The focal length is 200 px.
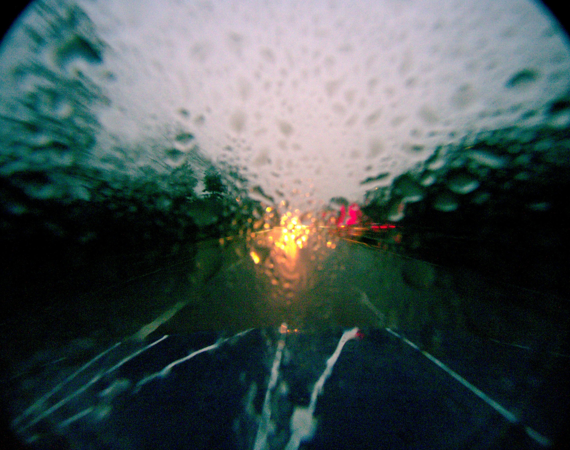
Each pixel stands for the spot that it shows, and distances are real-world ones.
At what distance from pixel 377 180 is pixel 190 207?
41.5m

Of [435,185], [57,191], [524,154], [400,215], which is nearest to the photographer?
[57,191]

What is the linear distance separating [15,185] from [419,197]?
150 feet

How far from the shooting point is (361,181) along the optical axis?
20.7 metres

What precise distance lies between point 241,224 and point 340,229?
1339 inches

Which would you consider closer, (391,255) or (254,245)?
(391,255)

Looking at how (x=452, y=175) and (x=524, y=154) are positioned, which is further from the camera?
(x=452, y=175)

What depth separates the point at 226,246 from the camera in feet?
60.7

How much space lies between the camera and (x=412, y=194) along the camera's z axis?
38302mm

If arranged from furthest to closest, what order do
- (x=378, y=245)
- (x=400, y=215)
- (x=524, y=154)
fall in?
(x=400, y=215) → (x=524, y=154) → (x=378, y=245)

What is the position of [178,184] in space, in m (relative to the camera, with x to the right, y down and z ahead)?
(-14.57, -5.75, 27.10)

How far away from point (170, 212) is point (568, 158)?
134 ft

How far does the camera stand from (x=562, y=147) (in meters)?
20.3

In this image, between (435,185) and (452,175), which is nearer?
(452,175)

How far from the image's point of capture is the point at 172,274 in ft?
25.7

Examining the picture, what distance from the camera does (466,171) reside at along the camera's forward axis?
27.6m

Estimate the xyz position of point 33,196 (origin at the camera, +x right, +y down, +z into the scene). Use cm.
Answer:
(-952, -117, 754)

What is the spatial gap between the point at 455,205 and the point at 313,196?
27935mm

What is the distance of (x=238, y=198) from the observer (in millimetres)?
55849

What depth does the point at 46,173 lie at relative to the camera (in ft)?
24.8

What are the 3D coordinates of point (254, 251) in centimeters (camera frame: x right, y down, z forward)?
(-207, 161, 1331)

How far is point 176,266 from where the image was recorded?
9.67m

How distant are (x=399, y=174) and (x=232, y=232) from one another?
41.4 m
